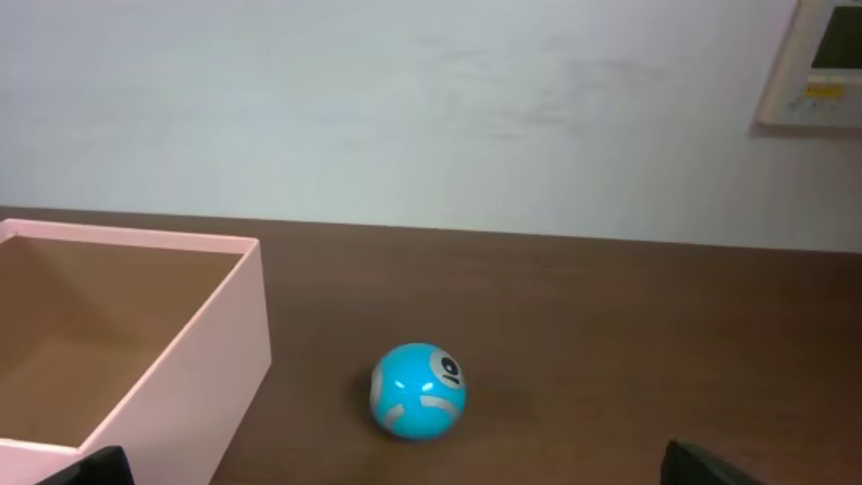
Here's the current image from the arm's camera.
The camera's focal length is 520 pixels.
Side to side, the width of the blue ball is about 0.055 m.
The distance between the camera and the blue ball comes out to 0.297 m.
